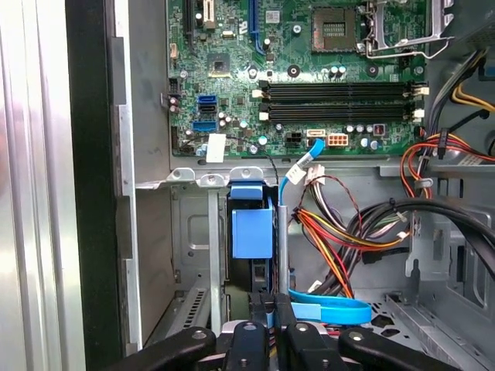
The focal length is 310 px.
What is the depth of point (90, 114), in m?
0.14
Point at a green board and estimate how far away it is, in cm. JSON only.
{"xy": [227, 44], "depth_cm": 29.1}
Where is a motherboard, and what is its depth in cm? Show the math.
Position in the image: (279, 75)
Edges: (168, 78), (423, 78)
Apparent size = 423 - 168 = 255 px
Real size ≈ 24.2 cm
Depth = focal length · real size / apparent size = 310 · 24.2 / 255 = 29.4 cm
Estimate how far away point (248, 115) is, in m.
0.29
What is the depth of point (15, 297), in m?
0.33
